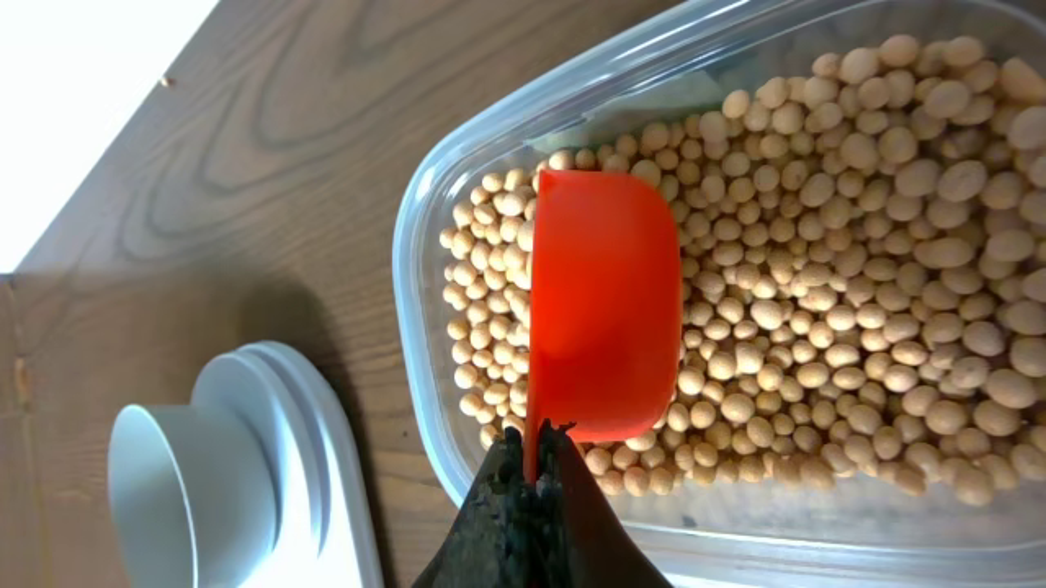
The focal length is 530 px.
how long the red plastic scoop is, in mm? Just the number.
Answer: 58
